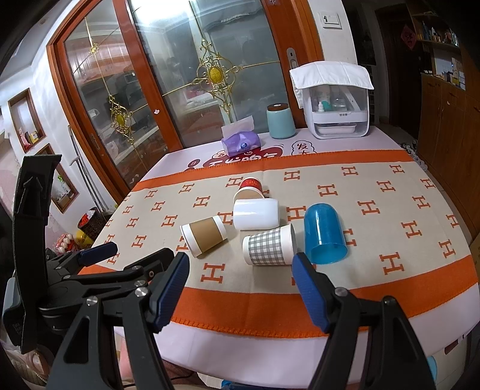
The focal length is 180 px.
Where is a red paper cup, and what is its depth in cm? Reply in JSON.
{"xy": [249, 188], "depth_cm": 39.0}
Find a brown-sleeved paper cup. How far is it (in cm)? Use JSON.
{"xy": [205, 235], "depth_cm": 35.2}
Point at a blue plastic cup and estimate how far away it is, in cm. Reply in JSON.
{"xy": [323, 233], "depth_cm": 26.8}
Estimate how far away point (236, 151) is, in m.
0.67
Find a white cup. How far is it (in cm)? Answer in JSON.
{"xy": [256, 214], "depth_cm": 35.9}
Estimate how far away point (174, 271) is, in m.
0.10
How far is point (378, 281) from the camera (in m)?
0.23
